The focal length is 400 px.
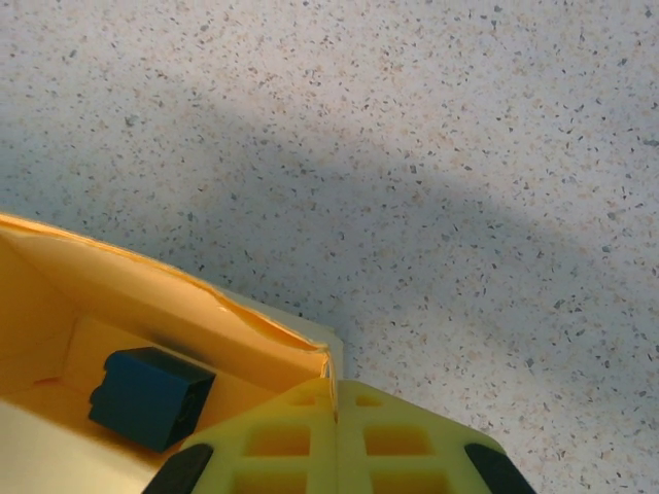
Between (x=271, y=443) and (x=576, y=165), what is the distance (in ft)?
0.68

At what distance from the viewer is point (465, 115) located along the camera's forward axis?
0.22 metres

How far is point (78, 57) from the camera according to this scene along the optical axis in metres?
0.25

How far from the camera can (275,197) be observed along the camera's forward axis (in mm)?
219

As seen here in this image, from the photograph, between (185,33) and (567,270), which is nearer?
(567,270)

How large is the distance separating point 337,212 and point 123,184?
125mm

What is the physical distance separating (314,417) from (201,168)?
0.611 feet

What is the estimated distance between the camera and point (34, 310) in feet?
0.58

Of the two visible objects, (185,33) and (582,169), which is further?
(185,33)

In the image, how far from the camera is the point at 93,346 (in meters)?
0.20

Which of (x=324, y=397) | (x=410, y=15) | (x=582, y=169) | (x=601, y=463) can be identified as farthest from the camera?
(x=410, y=15)

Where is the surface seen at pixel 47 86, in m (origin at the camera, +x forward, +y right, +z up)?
(0.247, -0.176, 0.102)

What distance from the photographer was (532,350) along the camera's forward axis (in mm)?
193

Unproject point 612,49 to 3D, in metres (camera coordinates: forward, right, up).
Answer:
(0.214, 0.151, 0.108)

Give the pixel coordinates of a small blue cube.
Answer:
(149, 396)

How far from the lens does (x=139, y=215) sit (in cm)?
22.6

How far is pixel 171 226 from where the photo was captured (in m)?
0.22

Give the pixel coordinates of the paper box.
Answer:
(154, 298)

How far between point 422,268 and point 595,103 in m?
0.13
